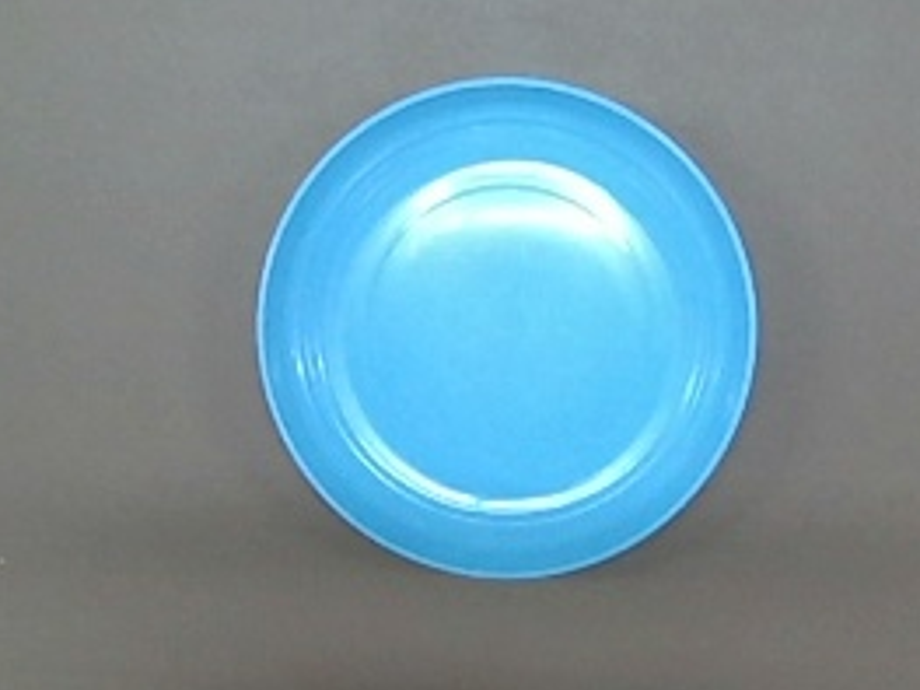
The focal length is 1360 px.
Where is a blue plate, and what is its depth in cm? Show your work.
Position in the image: (505, 281)
Edges: (507, 78), (507, 576)
Apparent span = 576 - 78 = 498 px
Actual span ≈ 19.7 cm
Depth = focal length × actual span / apparent span = 1360 × 19.7 / 498 = 53.8 cm
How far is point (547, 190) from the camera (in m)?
0.545
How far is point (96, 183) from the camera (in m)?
0.549
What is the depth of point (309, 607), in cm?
57.6
